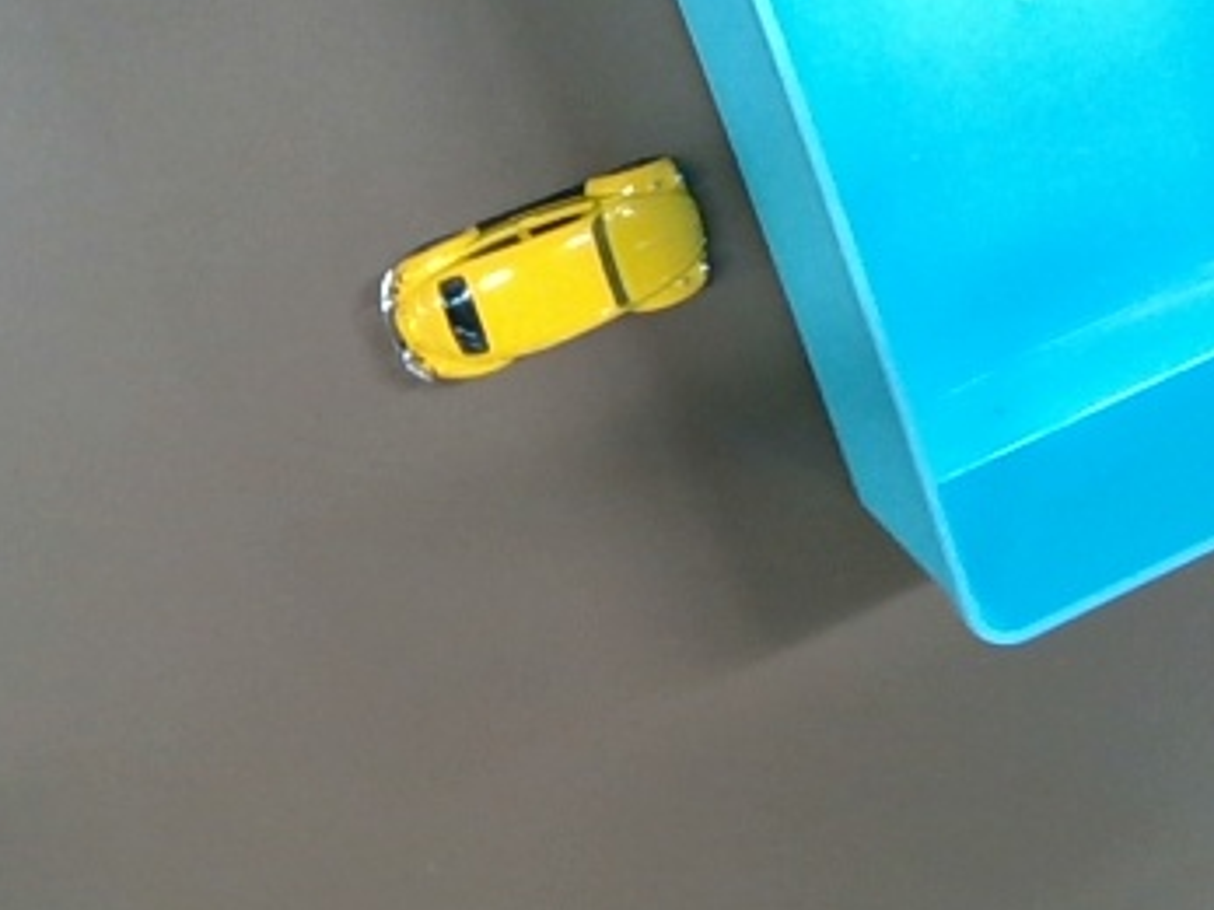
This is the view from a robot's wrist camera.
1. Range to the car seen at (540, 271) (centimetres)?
43.8
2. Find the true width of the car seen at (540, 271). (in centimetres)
4.5
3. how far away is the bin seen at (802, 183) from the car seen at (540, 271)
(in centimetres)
9.0
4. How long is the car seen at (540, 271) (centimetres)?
10.8
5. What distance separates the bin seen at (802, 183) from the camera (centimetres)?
38.4
